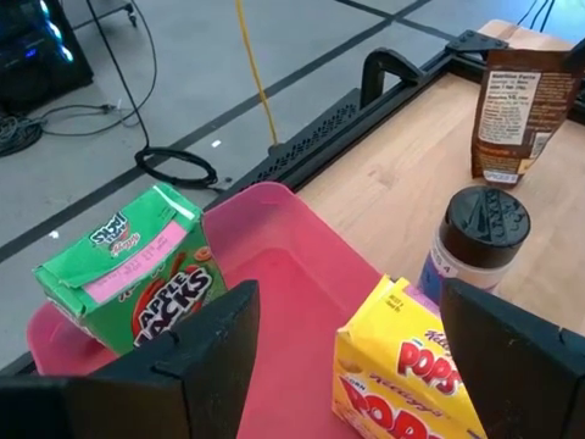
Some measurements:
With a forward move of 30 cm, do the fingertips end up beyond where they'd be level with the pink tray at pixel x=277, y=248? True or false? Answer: True
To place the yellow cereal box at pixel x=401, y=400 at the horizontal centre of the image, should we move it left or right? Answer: Left
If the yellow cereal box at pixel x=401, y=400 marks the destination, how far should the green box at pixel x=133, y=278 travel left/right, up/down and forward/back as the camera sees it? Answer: 12.5 cm right, 4.9 cm down and 2.4 cm back
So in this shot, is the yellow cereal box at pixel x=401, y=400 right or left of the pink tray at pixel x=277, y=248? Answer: Right
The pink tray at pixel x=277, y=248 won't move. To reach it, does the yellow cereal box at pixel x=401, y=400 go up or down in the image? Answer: Up
